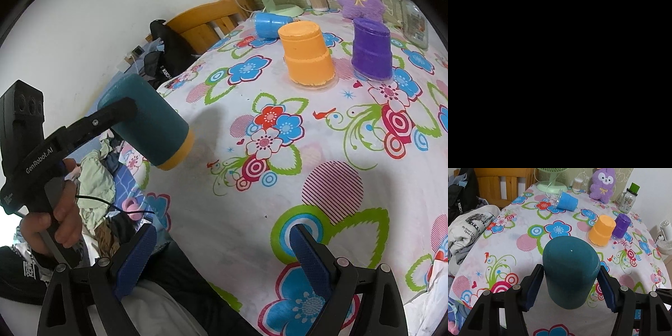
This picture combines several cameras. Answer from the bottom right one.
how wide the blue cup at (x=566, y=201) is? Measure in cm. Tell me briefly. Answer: The width of the blue cup at (x=566, y=201) is 8.2cm.
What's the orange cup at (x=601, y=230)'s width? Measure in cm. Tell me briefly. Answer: Side to side, the width of the orange cup at (x=601, y=230) is about 5.9cm.
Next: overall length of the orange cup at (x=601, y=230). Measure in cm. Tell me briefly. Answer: Taking its longest dimension, the orange cup at (x=601, y=230) measures about 9.5cm.
